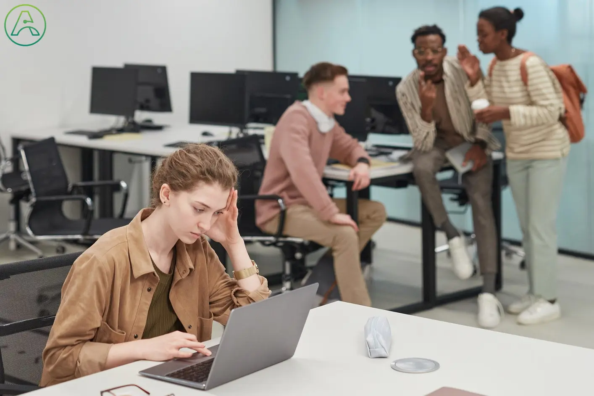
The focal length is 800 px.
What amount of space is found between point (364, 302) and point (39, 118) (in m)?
3.56

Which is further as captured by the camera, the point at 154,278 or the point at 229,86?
the point at 229,86

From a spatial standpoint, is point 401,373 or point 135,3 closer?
point 401,373

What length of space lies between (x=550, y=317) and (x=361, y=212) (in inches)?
44.8

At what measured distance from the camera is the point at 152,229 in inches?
77.9

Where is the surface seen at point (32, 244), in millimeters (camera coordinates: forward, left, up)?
(5996, 1975, -344)

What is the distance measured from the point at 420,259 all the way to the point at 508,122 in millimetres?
1733

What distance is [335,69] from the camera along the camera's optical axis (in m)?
4.08

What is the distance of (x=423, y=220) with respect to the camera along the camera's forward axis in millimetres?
4477

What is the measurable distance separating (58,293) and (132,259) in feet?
1.04

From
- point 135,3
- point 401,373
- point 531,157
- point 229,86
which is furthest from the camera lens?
point 135,3

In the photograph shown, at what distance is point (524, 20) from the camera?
5707 mm

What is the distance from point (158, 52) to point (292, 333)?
567 centimetres

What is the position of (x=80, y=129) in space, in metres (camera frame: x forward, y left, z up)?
(6.34, 1.71, 0.54)

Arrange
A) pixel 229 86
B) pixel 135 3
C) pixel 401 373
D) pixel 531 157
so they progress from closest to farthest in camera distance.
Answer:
pixel 401 373 < pixel 531 157 < pixel 229 86 < pixel 135 3

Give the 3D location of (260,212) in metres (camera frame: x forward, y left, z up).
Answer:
(4.11, 0.19, -0.08)

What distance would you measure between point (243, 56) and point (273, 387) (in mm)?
6409

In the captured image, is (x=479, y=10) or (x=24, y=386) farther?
(x=479, y=10)

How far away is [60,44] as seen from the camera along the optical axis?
250 inches

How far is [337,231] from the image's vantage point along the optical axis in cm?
394

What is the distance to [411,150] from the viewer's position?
4465mm

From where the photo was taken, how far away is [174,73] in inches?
285

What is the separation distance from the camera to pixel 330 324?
2057 millimetres
